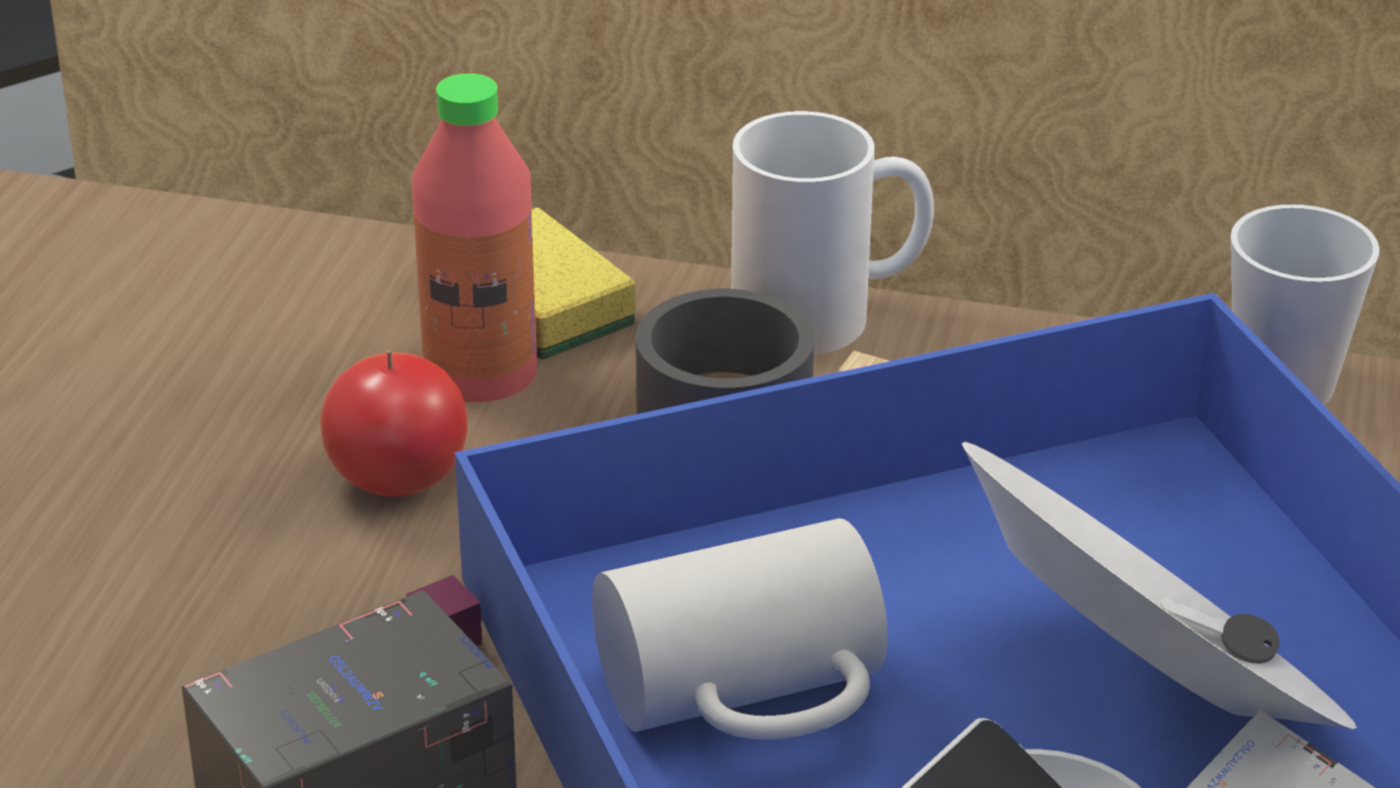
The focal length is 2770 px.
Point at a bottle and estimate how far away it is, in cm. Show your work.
Pixel: (475, 247)
Endpoints: (467, 74), (479, 401)
Size in the image = √((479 - 467)² + (401 - 74)²) = 327 px
Real size ≈ 17.6 cm
Depth = focal length × real size / size in the image = 2770 × 17.6 / 327 = 149.1 cm
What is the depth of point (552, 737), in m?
1.21
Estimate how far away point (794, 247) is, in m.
1.45
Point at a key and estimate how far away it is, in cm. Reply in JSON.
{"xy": [1234, 632], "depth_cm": 125.9}
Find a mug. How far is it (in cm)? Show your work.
Pixel: (815, 218)
Endpoints: (757, 291), (869, 137)
Size in the image = √((869 - 757)² + (291 - 137)²) = 190 px
Real size ≈ 10.1 cm
Depth = focal length × real size / size in the image = 2770 × 10.1 / 190 = 147.2 cm
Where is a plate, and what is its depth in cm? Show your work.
Pixel: (1133, 607)
Endpoints: (984, 490), (1302, 721)
Size in the image = √((1302 - 984)² + (721 - 490)²) = 393 px
Real size ≈ 16.2 cm
Depth = focal length × real size / size in the image = 2770 × 16.2 / 393 = 114.2 cm
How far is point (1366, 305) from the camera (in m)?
1.78
